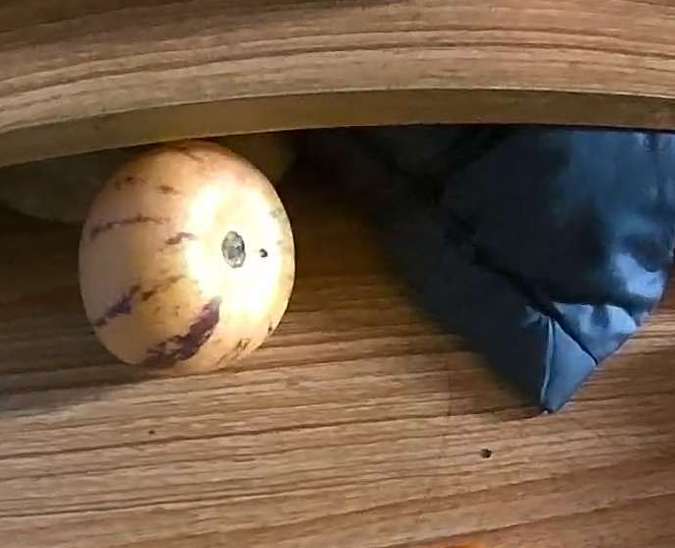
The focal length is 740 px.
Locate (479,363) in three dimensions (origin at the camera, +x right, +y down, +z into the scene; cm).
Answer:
(3.6, 2.2, 18.0)

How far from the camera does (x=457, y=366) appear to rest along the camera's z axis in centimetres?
18.0

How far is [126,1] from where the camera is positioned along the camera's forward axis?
0.14 meters

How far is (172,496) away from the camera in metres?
0.16

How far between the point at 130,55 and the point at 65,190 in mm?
52

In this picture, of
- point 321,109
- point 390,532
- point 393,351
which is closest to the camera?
point 321,109

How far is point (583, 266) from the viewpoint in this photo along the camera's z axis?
0.537ft

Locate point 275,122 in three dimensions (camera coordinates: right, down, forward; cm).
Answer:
(-1.2, -3.0, 14.2)

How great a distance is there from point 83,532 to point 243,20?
12.0 centimetres

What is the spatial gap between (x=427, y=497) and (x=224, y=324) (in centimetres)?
6.4

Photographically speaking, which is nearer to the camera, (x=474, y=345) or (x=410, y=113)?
(x=410, y=113)

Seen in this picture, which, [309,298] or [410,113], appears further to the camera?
[309,298]

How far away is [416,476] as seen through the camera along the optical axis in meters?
0.17

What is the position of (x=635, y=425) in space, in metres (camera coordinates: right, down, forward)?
(0.077, 0.037, 0.174)

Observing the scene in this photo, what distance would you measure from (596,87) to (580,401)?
0.08 m

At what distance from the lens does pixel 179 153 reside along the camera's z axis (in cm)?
14.7

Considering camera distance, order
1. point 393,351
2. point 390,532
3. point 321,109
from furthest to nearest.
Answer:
point 393,351, point 390,532, point 321,109

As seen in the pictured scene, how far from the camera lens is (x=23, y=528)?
15.8cm

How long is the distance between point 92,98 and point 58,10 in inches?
1.09

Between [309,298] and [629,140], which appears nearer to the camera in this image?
[629,140]

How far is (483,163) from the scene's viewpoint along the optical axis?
16.0 centimetres

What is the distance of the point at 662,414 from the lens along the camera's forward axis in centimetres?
17.6

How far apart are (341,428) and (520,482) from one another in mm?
45
